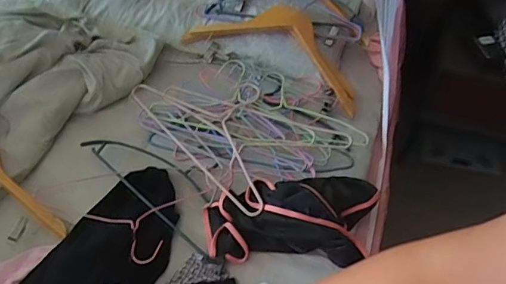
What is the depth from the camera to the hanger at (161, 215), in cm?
90.3
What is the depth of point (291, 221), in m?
0.801
